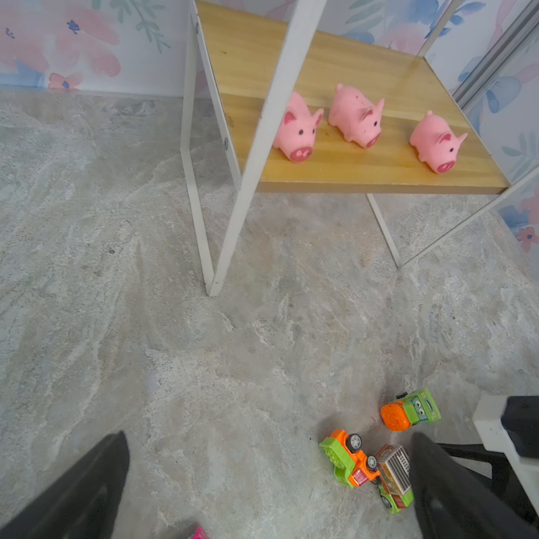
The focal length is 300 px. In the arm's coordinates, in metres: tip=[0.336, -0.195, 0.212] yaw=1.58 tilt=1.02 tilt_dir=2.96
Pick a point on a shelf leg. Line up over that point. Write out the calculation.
Shelf leg: pixel (199, 227)
Going straight down, the gripper lands at: (193, 459)
Error right in the image ≈ -0.019 m
Error up in the image ≈ 0.224 m
Image right, in the arm's axes = (cos(yaw), sin(yaw)) = (cos(1.58), sin(1.58)) = (-0.009, 1.000)
Image up, in the arm's axes = (-sin(yaw), cos(yaw)) = (-1.000, -0.009)
Move = error right × image right + error up × image up = -0.019 × (-0.009, 1.000) + 0.224 × (-1.000, -0.009) = (-0.224, -0.021) m
Target = tip + move = (0.336, -0.195) + (-0.224, -0.021) = (0.112, -0.216) m
Length of the move = √((-0.224)² + (-0.021)²) = 0.225 m
Lined up before the move (within 0.02 m)? 0.225 ≥ 0.02, so no
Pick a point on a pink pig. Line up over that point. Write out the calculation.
Pink pig: pixel (435, 143)
Going straight down, the gripper lands at: (193, 459)
Error right in the image ≈ 0.159 m
Error up in the image ≈ 0.215 m
Image right, in the arm's axes = (cos(yaw), sin(yaw)) = (cos(1.58), sin(1.58)) = (-0.009, 1.000)
Image up, in the arm's axes = (-sin(yaw), cos(yaw)) = (-1.000, -0.009)
Move = error right × image right + error up × image up = 0.159 × (-0.009, 1.000) + 0.215 × (-1.000, -0.009) = (-0.216, 0.157) m
Target = tip + move = (0.336, -0.195) + (-0.216, 0.157) = (0.120, -0.038) m
Length of the move = √((-0.216)² + 0.157²) = 0.267 m
Lined up before the move (within 0.02 m)? 0.267 ≥ 0.02, so no
